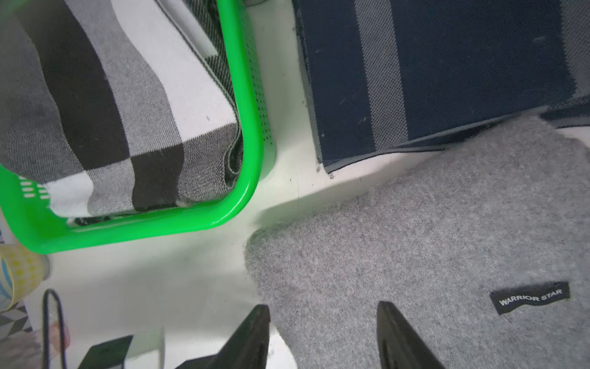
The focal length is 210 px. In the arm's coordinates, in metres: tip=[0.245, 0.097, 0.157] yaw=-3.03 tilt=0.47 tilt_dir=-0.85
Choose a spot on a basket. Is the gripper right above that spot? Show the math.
Basket: at (193, 219)
Spot straight below the gripper: (335, 236)
Gap right in the image ≈ -0.104 m
Gap up in the image ≈ 0.021 m
Image right, in the arm's axes = (cos(yaw), sin(yaw)) = (cos(-3.03), sin(-3.03)) = (-0.994, -0.111)
Image up, in the arm's axes = (-sin(yaw), cos(yaw)) = (0.111, -0.994)
Move = gap right × image right + gap up × image up = -0.104 × (-0.994, -0.111) + 0.021 × (0.111, -0.994) = (0.106, -0.009) m
New position = tip + move = (0.245, 0.097) + (0.106, -0.009) = (0.351, 0.088) m
Distance to move = √(0.106² + (-0.009)²) = 0.106 m
Lined up (within 0.02 m)? 0.106 ≥ 0.02, so no
